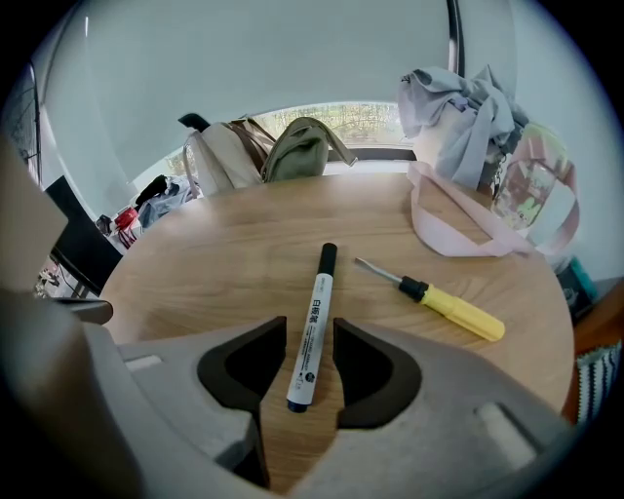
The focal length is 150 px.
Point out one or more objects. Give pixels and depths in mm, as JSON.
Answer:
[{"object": "printed marker", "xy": [317, 297], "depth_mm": 117}]

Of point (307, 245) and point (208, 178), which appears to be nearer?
point (307, 245)

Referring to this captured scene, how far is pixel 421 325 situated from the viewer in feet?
0.317

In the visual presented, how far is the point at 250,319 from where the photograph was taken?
12.5cm

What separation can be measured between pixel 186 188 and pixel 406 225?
829mm

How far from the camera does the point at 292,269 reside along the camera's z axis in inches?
6.22

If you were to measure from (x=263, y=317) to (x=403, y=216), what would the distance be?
0.712 ft

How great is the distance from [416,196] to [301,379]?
0.277m

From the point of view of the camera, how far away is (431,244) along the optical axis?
14.2 cm

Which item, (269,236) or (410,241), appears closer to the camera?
(410,241)

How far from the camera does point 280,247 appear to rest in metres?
0.184

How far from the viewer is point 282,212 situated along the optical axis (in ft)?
0.783

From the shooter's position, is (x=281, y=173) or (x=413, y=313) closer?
(x=413, y=313)

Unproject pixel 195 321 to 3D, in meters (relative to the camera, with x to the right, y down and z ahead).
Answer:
(-0.123, 0.081, 0.127)

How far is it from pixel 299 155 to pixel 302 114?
0.351m

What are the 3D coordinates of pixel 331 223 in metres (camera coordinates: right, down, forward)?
(0.032, -0.032, 0.200)

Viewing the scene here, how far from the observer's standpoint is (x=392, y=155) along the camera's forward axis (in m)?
0.521

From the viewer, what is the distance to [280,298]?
0.136m
